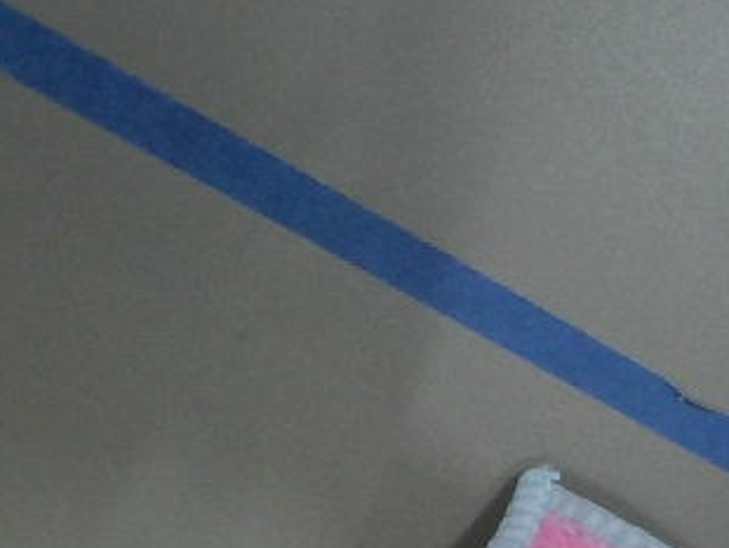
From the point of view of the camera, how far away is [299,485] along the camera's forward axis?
0.645 feet

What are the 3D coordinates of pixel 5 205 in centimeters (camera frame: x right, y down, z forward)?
(-5.8, -1.1, 18.5)

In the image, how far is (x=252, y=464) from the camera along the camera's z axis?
0.20m

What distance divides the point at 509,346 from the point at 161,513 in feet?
0.23

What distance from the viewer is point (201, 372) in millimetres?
192

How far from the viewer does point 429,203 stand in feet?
0.66

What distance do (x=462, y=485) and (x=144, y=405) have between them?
59 millimetres

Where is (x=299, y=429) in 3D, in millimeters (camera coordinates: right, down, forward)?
(-11, 27, 197)

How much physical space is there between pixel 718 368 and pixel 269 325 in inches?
3.56

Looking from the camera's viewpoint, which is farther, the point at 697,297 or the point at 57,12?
the point at 697,297

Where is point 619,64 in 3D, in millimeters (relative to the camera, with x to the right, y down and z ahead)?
(50, -41, 209)

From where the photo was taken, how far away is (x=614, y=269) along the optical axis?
0.687 ft

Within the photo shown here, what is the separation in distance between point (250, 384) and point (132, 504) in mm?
28

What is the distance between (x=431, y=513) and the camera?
0.20 meters

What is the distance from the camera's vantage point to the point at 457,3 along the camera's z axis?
202 mm

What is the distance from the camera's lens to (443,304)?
202 millimetres

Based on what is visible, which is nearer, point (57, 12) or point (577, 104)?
point (57, 12)

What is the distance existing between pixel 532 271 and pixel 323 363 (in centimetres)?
4.3

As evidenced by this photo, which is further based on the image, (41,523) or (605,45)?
(605,45)

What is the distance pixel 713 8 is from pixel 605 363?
7.5cm

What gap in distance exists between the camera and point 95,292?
18.8 cm
